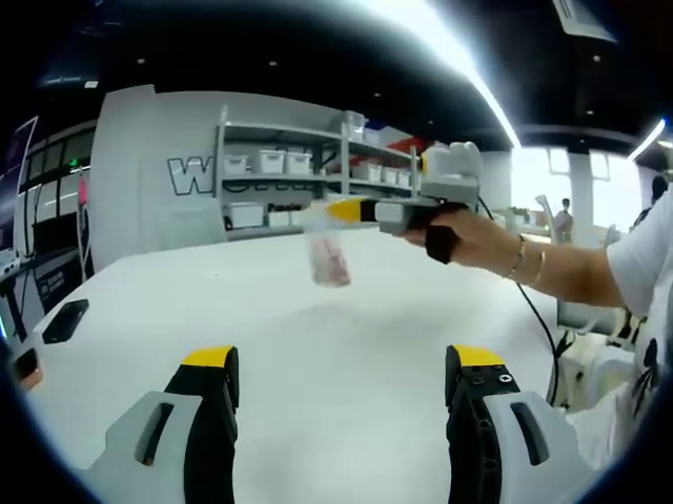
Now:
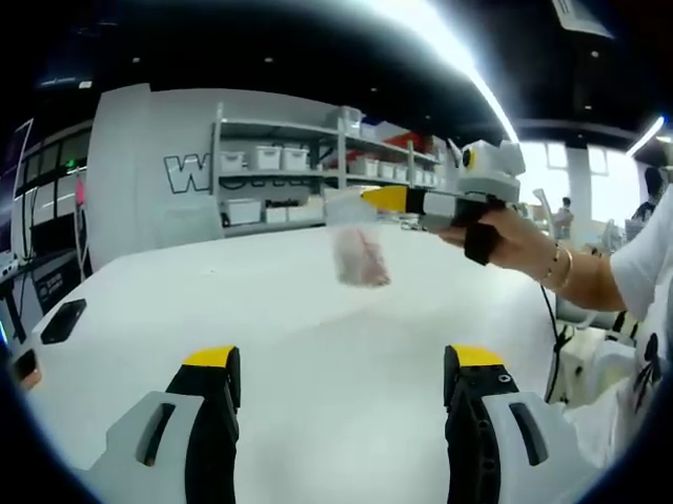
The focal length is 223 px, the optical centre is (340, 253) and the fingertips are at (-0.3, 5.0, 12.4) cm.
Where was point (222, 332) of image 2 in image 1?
[222, 333]
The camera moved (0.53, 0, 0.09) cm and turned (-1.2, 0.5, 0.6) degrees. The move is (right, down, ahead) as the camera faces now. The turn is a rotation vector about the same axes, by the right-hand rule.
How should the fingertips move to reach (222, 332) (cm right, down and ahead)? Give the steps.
Same point in image 1: (222, 333)
Lens distortion: too large to triangulate
Depth by eye ≈ 24.7 cm
Right of the camera ≈ -15.3 cm
Down from the camera ≈ 10.2 cm
From the fingertips = (right, down, depth) - fingertips = (-15.3, 10.2, 24.7) - (-0.3, 5.0, 12.4) = (-15.0, 5.2, 12.3) cm
Between the fingers? no
